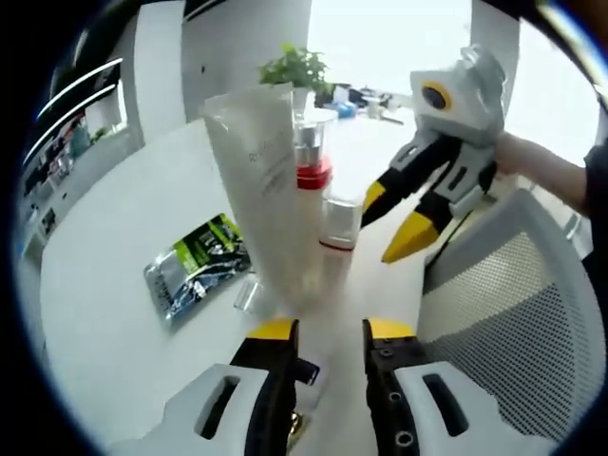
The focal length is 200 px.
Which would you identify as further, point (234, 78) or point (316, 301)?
point (234, 78)

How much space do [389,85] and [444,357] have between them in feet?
7.39

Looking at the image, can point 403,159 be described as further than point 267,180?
Yes

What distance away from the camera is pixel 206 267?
0.21m

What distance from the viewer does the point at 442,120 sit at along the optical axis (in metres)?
0.13

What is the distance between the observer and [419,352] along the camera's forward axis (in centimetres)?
7.0

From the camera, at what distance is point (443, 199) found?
0.425ft

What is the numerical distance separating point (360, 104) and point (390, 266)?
1.05 metres

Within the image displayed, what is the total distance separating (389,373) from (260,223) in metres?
0.09

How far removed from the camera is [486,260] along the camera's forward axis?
17.0 cm

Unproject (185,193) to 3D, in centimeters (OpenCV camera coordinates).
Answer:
(-27.4, -8.1, 32.7)

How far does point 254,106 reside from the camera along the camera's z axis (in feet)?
0.21

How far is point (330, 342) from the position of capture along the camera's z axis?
17.0 centimetres

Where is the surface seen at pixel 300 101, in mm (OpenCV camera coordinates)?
(-106, -613, 782)

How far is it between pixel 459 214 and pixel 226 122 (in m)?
0.15

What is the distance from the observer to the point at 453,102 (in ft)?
0.32

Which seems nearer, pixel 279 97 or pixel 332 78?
pixel 279 97

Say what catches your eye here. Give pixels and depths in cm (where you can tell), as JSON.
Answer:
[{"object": "small clear cap", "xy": [249, 294]}, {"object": "green sachet", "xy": [199, 271], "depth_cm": 20.9}, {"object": "white table", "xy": [104, 323]}, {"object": "tall white tube", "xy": [258, 195], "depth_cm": 8.2}, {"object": "grey mesh chair", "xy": [532, 323]}, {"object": "red collar", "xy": [311, 173], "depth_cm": 12.8}]
